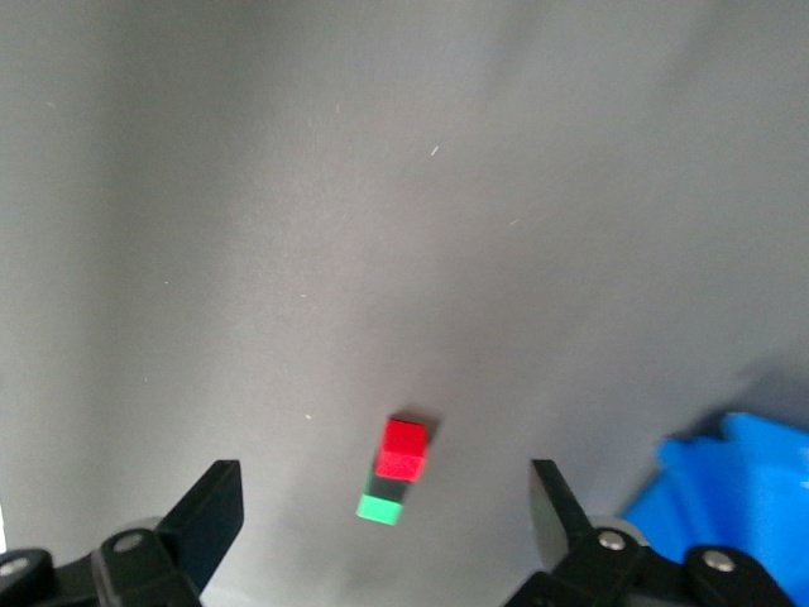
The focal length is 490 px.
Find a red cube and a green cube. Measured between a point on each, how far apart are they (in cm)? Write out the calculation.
Red cube: pixel (402, 449), depth ≈ 39.7 cm
Green cube: pixel (374, 508), depth ≈ 47.1 cm
Gap across the image ≈ 8.4 cm
Depth gap = 47.1 − 39.7 = 7.4 cm
Distance = √(gap across the image² + depth gap²) = √(8.4² + 7.4²) = 11.2 cm
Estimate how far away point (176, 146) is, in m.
0.310
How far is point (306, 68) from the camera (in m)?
0.279
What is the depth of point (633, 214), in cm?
30.7
